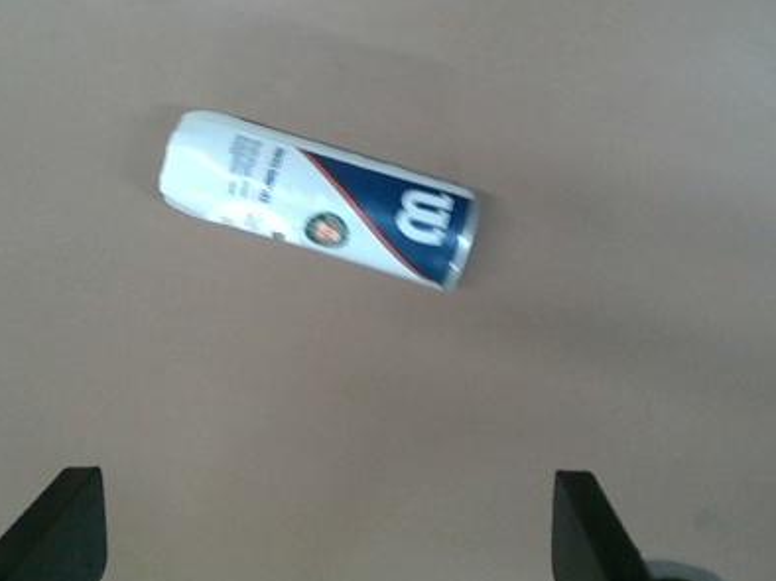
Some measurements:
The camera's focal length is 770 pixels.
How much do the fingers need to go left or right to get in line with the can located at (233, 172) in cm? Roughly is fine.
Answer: Left by 8 cm
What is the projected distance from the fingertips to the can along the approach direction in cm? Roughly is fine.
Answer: Approx. 35 cm
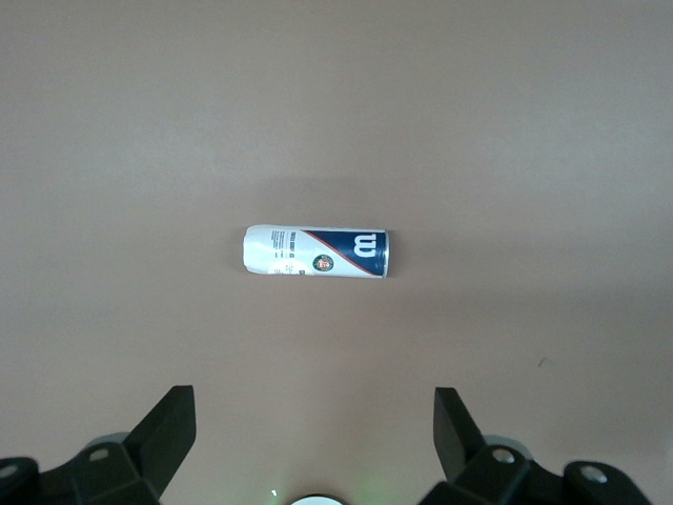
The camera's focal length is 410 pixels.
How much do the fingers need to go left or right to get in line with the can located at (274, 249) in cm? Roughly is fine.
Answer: Left by 8 cm
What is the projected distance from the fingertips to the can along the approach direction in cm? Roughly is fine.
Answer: Approx. 43 cm
